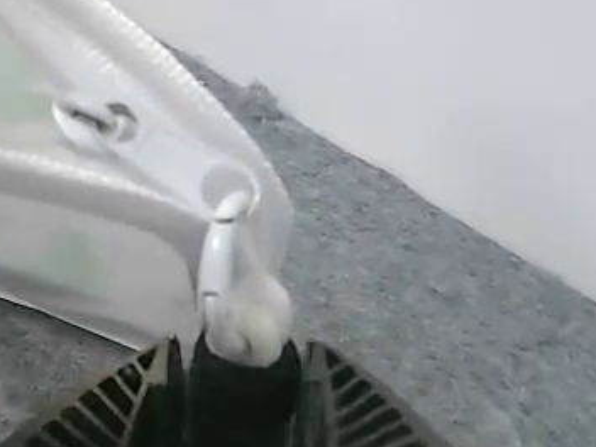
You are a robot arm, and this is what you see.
How far away does the point at (239, 36) sit from the point where this was shot?
Answer: Depth: 50.1 centimetres.
depth of the point at (329, 202)
Answer: 41.0 centimetres or so.
Can you tell me whether the point at (342, 21) or the point at (139, 19) is closer to the camera?
Answer: The point at (342, 21) is in front.
Which is the closer of the two, the point at (473, 386) or the point at (310, 178)?
Answer: The point at (473, 386) sits closer.
What depth does the camera see the point at (447, 102) at?
Answer: 42.4 centimetres, roughly.
Now find how far the point at (342, 21) is from the point at (329, 202).
Answer: The distance is about 11.6 centimetres.
